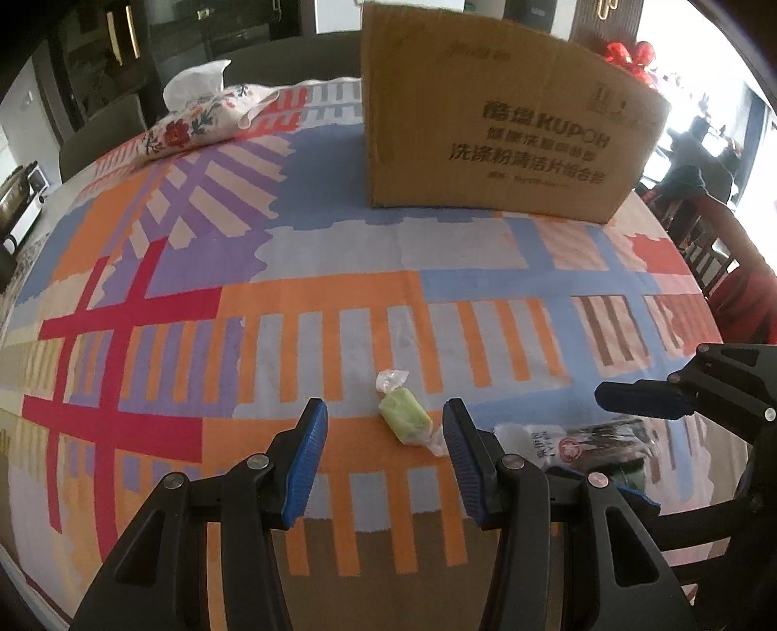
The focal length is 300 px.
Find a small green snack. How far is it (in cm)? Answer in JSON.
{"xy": [403, 412], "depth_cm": 13.2}
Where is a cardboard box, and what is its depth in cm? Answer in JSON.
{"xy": [484, 112], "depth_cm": 13.6}
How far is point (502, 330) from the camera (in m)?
0.16
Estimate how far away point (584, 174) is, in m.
0.17
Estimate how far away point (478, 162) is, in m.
0.17
